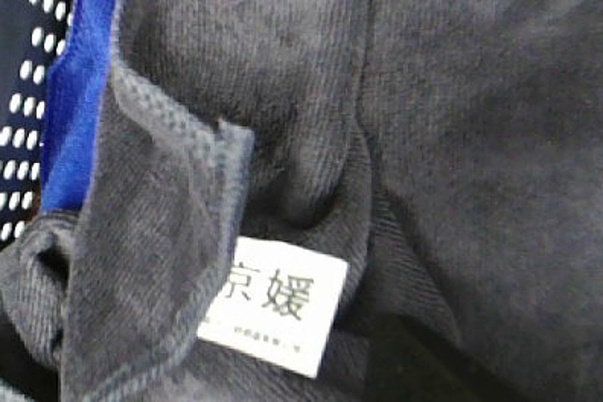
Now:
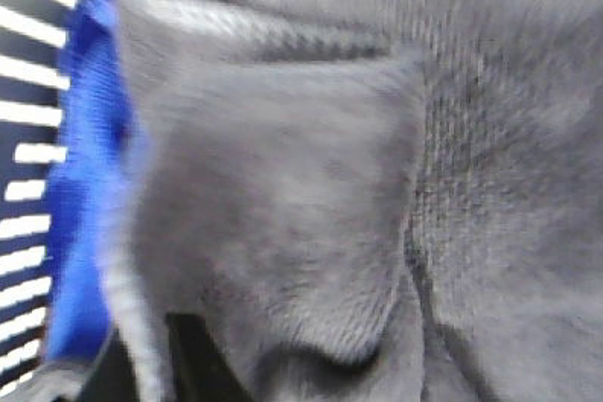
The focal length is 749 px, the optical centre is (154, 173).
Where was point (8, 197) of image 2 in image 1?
[21, 74]
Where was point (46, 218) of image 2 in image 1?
[43, 107]
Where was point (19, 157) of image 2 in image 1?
[33, 40]
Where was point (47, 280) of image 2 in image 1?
[37, 167]
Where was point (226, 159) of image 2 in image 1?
[221, 35]
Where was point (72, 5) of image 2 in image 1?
out of view
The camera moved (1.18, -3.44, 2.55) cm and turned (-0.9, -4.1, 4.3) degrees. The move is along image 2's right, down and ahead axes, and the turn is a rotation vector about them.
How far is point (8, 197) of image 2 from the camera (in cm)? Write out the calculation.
In image 1: (21, 74)
Lens distortion: small
Without the rotation = (21, 74) rotated by (0.9, 4.1, -4.3) degrees = (68, 71)
Shift in y = 71 − 197 = -126 px
Pixels from centre = 71 − 173 = -102 px
Depth = (focal length × move down − pixels from centre × move ahead) / shift = (749 × (-3.44) − (-102) × 2.55) / (-126) = (-2576.56 − (-260.1)) / (-126) = -2316.46 / (-126) = 18.4 cm
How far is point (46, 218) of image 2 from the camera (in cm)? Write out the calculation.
In image 1: (43, 107)
Lens distortion: small
Without the rotation = (43, 107) rotated by (0.9, 4.1, -4.3) degrees = (92, 102)
Shift in y = 102 − 218 = -116 px
Pixels from centre = 102 − 173 = -71 px
Depth = (focal length × move down − pixels from centre × move ahead) / shift = (749 × (-3.44) − (-71) × 2.55) / (-116) = (-2576.56 − (-181.05)) / (-116) = -2395.51 / (-116) = 20.7 cm
